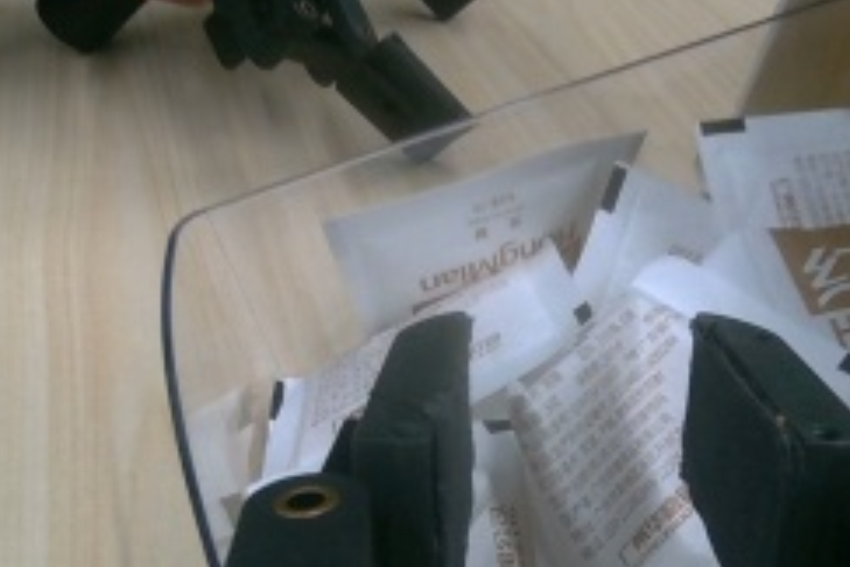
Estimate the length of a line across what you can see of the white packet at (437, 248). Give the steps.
Physical size ≈ 5.6 cm
Edges: (347, 278), (597, 198)
Size in the image = √((597 - 347)² + (278 - 198)²) = 262 px
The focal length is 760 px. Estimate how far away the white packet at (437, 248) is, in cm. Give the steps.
Depth = focal length × physical size / size in the image = 760 × 5.6 / 262 = 16.2 cm
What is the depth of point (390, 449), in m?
0.069
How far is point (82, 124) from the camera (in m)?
0.237
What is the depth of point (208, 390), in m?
0.132
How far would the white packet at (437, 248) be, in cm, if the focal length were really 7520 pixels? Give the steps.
Depth = focal length × physical size / size in the image = 7520 × 5.6 / 262 = 160.7 cm
